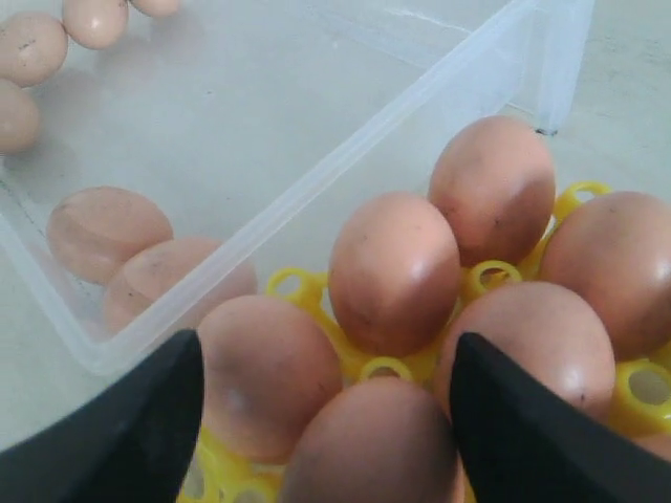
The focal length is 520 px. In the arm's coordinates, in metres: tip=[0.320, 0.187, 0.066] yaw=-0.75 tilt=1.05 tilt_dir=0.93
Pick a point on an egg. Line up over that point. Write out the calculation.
Egg: at (372, 440)
Spot straight below the gripper: (344, 398)
Gap right in the picture ≈ 0.009 m
Gap up in the picture ≈ -0.019 m
Picture right, in the arm's axes = (cos(yaw), sin(yaw)) = (cos(-0.75), sin(-0.75)) = (0.732, -0.682)
Picture up, in the arm's axes = (-sin(yaw), cos(yaw)) = (0.682, 0.732)
Move = gap right × picture right + gap up × picture up = 0.009 × (0.732, -0.682) + (-0.019) × (0.682, 0.732) = (-0.006, -0.020) m
Target = tip + move = (0.320, 0.187) + (-0.006, -0.020) = (0.314, 0.167) m
Distance to move = √((-0.006)² + (-0.020)²) = 0.021 m
Lined up before moving (within 0.02 m)? 0.021 ≥ 0.02, so no
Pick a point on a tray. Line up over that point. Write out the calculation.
Tray: at (481, 276)
Spot straight below the gripper: (344, 398)
Gap right in the picture ≈ 0.043 m
Gap up in the picture ≈ 0.042 m
Picture right, in the arm's axes = (cos(yaw), sin(yaw)) = (cos(-0.75), sin(-0.75)) = (0.732, -0.682)
Picture up, in the arm's axes = (-sin(yaw), cos(yaw)) = (0.682, 0.732)
Move = gap right × picture right + gap up × picture up = 0.043 × (0.732, -0.682) + 0.042 × (0.682, 0.732) = (0.060, 0.001) m
Target = tip + move = (0.320, 0.187) + (0.060, 0.001) = (0.380, 0.188) m
Distance to move = √(0.060² + 0.001²) = 0.060 m
Lined up before moving (within 0.02 m)? 0.060 ≥ 0.02, so no
